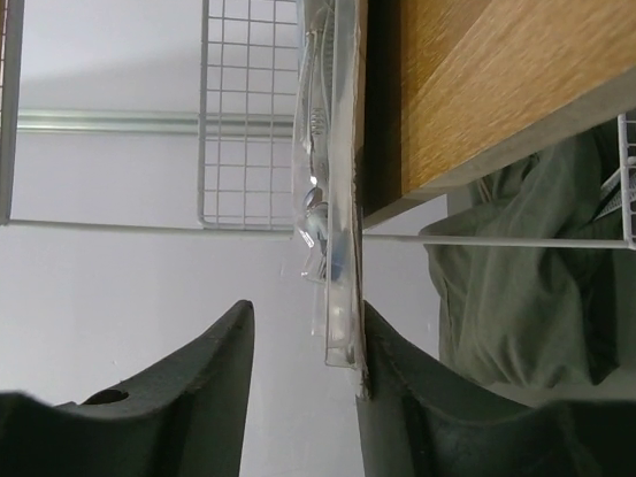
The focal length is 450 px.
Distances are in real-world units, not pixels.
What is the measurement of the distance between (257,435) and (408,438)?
0.709 meters

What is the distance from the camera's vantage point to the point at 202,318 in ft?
2.328

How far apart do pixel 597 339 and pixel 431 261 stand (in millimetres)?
176

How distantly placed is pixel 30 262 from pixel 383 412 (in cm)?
75.0

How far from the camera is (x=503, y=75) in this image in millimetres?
64

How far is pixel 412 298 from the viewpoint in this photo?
2.483 feet

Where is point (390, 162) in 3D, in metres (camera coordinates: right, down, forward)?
(0.019, -0.020, 0.121)

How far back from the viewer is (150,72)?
58.6cm

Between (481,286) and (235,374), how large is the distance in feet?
1.108

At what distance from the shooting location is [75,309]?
0.685 metres

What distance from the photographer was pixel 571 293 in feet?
1.096

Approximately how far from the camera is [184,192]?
2.370 ft

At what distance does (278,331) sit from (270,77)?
384 millimetres

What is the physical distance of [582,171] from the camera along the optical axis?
0.334 m

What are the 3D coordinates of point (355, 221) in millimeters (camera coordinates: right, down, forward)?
(10, -5, 121)

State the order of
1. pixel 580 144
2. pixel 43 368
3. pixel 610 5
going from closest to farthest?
pixel 610 5 < pixel 580 144 < pixel 43 368

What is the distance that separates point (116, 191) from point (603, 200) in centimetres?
65.0

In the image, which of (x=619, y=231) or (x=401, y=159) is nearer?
(x=401, y=159)

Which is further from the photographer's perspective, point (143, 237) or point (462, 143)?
point (143, 237)

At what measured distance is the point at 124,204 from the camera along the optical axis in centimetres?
70.8

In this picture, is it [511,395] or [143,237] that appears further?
[143,237]

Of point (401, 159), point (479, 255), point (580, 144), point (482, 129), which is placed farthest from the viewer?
point (479, 255)

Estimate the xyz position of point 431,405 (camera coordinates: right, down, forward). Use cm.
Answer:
(1.7, 2.5, 6.7)
